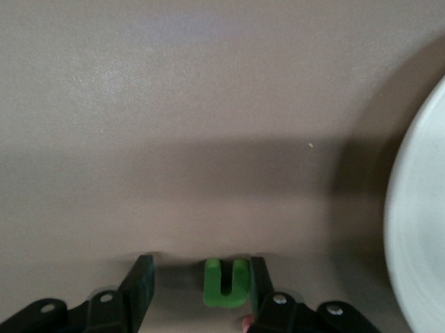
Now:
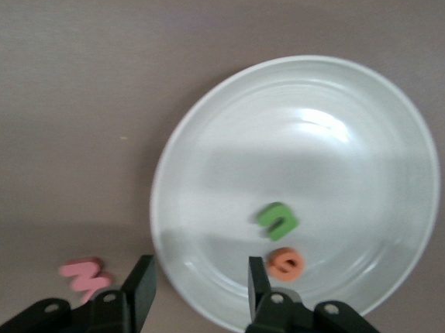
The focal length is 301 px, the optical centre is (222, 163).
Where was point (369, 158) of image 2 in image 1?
out of view
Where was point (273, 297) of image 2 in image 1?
on the gripper
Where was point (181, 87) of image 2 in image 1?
[385, 64]
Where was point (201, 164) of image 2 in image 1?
[426, 166]
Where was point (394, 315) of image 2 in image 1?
out of view
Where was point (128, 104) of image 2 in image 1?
[315, 99]
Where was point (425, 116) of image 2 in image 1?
out of view
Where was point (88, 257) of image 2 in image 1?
hidden
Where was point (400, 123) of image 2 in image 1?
out of view
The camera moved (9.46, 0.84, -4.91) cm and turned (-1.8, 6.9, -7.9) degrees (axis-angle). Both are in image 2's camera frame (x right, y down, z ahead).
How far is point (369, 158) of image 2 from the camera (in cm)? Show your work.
Same point in image 1: out of view, so can't triangulate
Depth ~ 21.5 cm
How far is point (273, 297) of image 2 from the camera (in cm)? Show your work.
Same point in image 1: it moves with the camera, so can't triangulate
Depth ~ 11.4 cm
